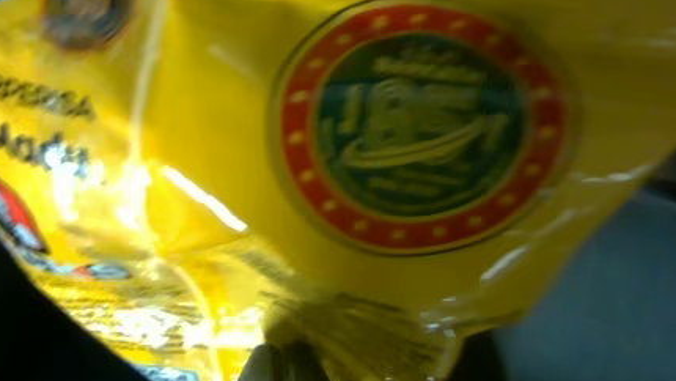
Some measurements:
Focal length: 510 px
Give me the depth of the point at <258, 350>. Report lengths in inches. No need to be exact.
3 in
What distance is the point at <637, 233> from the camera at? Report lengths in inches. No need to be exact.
4 in
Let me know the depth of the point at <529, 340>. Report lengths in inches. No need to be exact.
5 in
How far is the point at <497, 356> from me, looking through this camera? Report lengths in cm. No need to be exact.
13 cm
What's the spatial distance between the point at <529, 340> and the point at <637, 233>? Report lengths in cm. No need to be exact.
4 cm
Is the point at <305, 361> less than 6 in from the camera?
Yep
